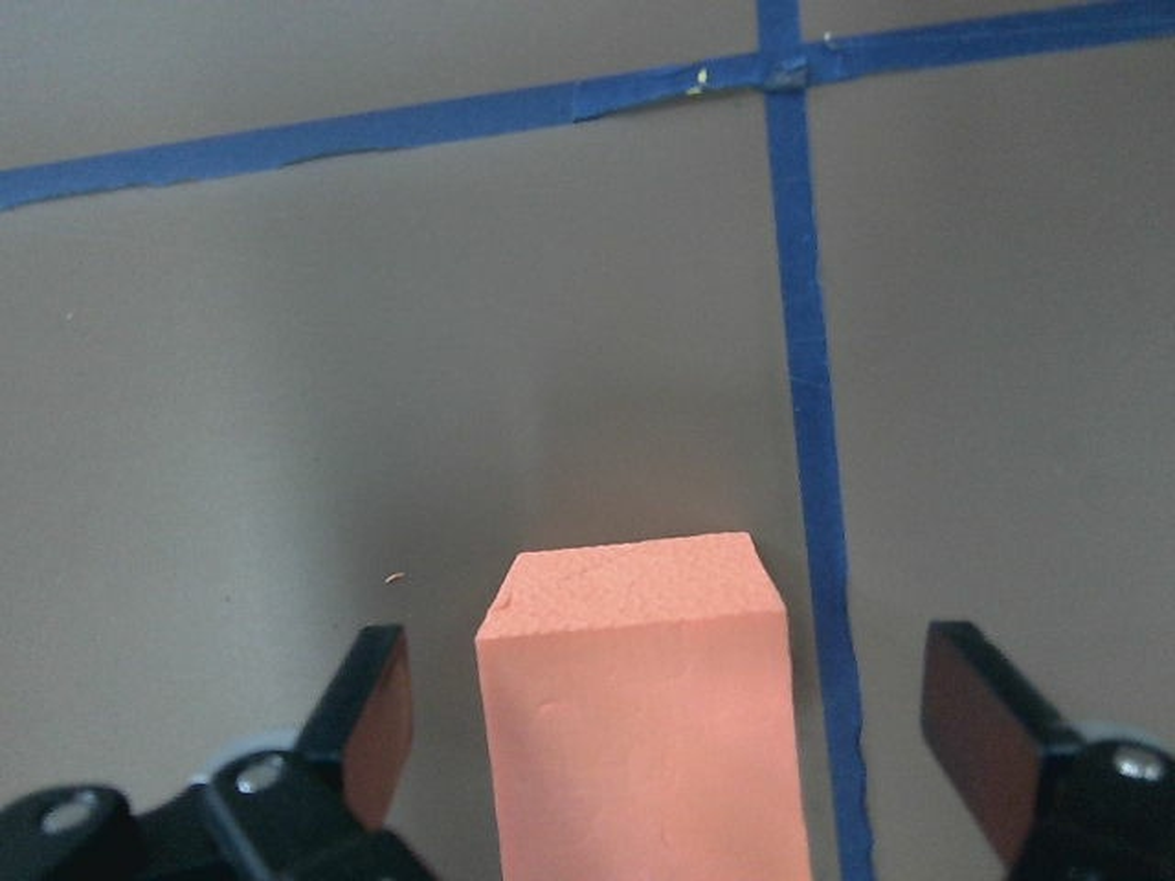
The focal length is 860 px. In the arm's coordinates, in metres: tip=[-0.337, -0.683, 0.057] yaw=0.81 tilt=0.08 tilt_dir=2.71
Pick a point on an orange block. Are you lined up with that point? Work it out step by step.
Orange block: at (634, 669)
Where the gripper would land: (664, 645)
Offset right in the image ≈ -0.005 m
Offset up in the image ≈ -0.005 m
Image right, in the arm's axes = (cos(yaw), sin(yaw)) = (cos(0.81), sin(0.81)) = (0.689, 0.724)
Image up, in the arm's axes = (-sin(yaw), cos(yaw)) = (-0.724, 0.689)
Move = offset right × image right + offset up × image up = -0.005 × (0.689, 0.724) + (-0.005) × (-0.724, 0.689) = (0.000, -0.007) m
New position = tip + move = (-0.337, -0.683) + (0.000, -0.007) = (-0.337, -0.690) m
Distance to move = √(0.000² + (-0.007)²) = 0.007 m
Lined up (within 0.02 m)? 0.007 < 0.02, so yes
